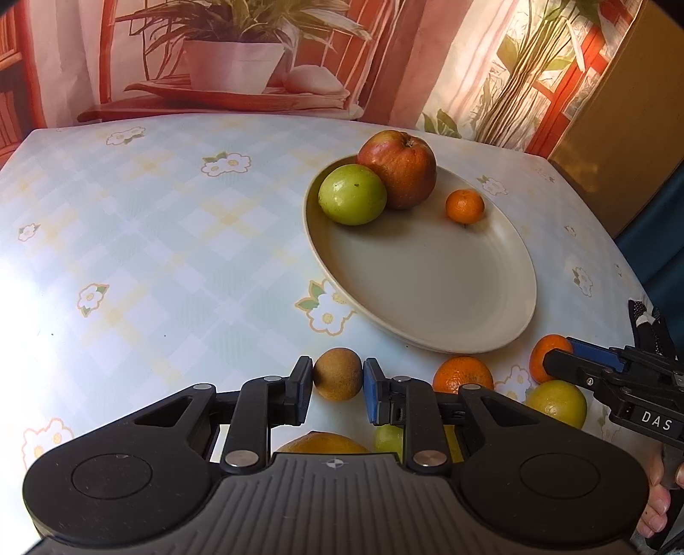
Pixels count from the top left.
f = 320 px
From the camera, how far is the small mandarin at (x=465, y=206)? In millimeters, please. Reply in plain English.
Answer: 257 millimeters.
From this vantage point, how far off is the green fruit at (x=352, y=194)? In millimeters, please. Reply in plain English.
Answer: I'd estimate 211 millimeters.
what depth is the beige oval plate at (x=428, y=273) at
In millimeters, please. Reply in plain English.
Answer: Approximately 235 millimeters.
